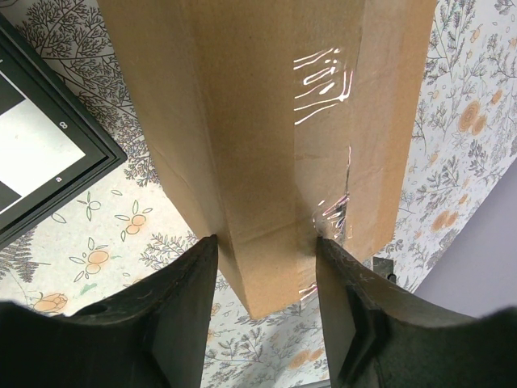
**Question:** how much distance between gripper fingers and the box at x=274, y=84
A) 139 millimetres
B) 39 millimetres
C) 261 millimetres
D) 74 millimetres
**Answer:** D)

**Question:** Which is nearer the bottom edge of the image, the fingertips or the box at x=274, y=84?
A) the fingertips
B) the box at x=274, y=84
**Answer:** A)

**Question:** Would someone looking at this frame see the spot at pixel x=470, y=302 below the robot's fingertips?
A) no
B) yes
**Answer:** B)

